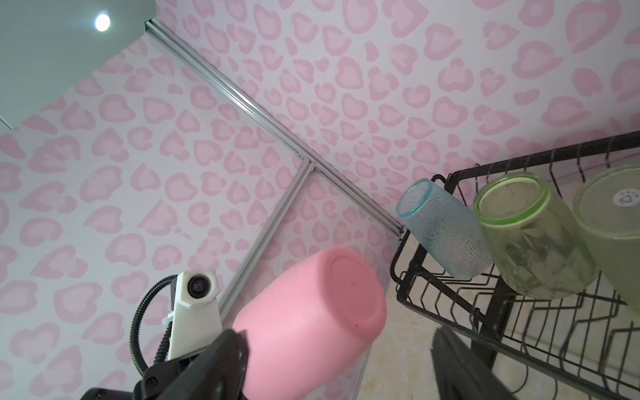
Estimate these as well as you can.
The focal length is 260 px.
point column 538, row 272 vs point column 363, row 68 nearer ... Point column 538, row 272
point column 557, row 255 vs point column 305, row 33 nearer ... Point column 557, row 255
point column 415, row 365 vs point column 256, row 42 nearer ... Point column 415, row 365
point column 623, row 128 depth from viewpoint ... 16.1 inches
d(point column 538, row 272, point column 557, row 255) ... 0.8 inches
